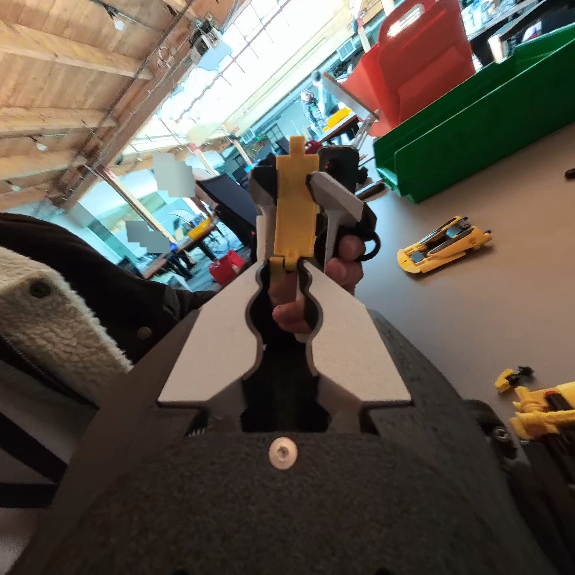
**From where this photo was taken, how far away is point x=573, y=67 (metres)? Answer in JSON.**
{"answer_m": 0.311}

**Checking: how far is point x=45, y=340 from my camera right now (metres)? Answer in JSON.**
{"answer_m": 0.205}

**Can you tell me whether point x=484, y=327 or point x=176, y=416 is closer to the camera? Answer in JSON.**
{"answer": "point x=176, y=416"}

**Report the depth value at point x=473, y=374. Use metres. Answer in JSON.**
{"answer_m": 0.184}

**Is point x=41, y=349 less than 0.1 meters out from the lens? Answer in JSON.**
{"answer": false}

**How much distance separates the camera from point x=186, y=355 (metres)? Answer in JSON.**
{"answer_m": 0.076}

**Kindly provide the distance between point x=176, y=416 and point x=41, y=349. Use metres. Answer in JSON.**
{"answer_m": 0.230}

